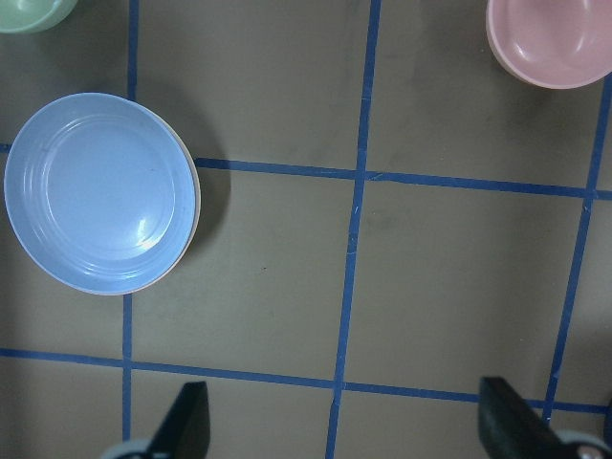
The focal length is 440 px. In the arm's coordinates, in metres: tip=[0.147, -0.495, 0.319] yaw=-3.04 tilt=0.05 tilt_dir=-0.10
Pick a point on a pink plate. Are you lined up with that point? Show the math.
Pink plate: pixel (553, 43)
Spot straight below the gripper: (334, 252)
Error right in the image ≈ 0.214 m
Error up in the image ≈ 0.204 m
Image right, in the arm's axes = (cos(yaw), sin(yaw)) = (cos(-3.04), sin(-3.04)) = (-0.995, -0.101)
Image up, in the arm's axes = (-sin(yaw), cos(yaw)) = (0.101, -0.995)
Move = error right · image right + error up · image up = 0.214 · (-0.995, -0.101) + 0.204 · (0.101, -0.995) = (-0.192, -0.225) m
Goal = tip + move = (0.147, -0.495) + (-0.192, -0.225) = (-0.045, -0.720) m
Distance to move = √((-0.192)² + (-0.225)²) = 0.296 m
Lined up (within 0.02 m)? 0.296 ≥ 0.02, so no
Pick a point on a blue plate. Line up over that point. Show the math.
Blue plate: pixel (102, 185)
Spot straight below the gripper: (334, 252)
Error right in the image ≈ -0.244 m
Error up in the image ≈ 0.077 m
Image right, in the arm's axes = (cos(yaw), sin(yaw)) = (cos(-3.04), sin(-3.04)) = (-0.995, -0.101)
Image up, in the arm's axes = (-sin(yaw), cos(yaw)) = (0.101, -0.995)
Move = error right · image right + error up · image up = -0.244 · (-0.995, -0.101) + 0.077 · (0.101, -0.995) = (0.251, -0.052) m
Goal = tip + move = (0.147, -0.495) + (0.251, -0.052) = (0.398, -0.547) m
Distance to move = √(0.251² + (-0.052)²) = 0.256 m
Lined up already (within 0.02 m)? 0.256 ≥ 0.02, so no
